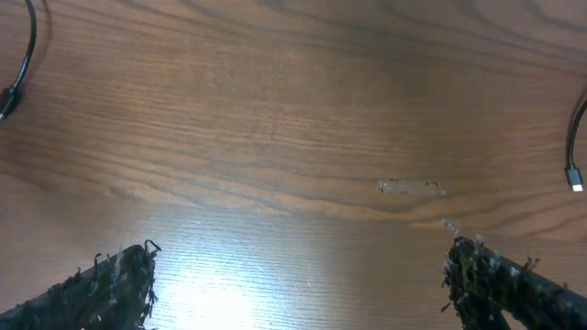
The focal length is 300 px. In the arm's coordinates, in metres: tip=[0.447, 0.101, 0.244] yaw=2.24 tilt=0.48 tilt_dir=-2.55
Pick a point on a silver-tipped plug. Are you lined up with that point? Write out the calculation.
Silver-tipped plug: at (575, 179)
Spot straight below the gripper: (283, 205)
Error right in the picture ≈ 0.346 m
Error up in the picture ≈ 0.031 m
Picture right, in the arm's axes = (cos(yaw), sin(yaw)) = (cos(2.24), sin(2.24)) = (-0.620, 0.784)
Picture up, in the arm's axes = (-sin(yaw), cos(yaw)) = (-0.784, -0.620)
Move = error right × picture right + error up × picture up = 0.346 × (-0.620, 0.784) + 0.031 × (-0.784, -0.620) = (-0.239, 0.252) m
Target = tip + move = (0.447, 0.101) + (-0.239, 0.252) = (0.208, 0.353) m
Length of the move = √((-0.239)² + 0.252²) = 0.347 m
Lined up (within 0.02 m)? 0.347 ≥ 0.02, so no
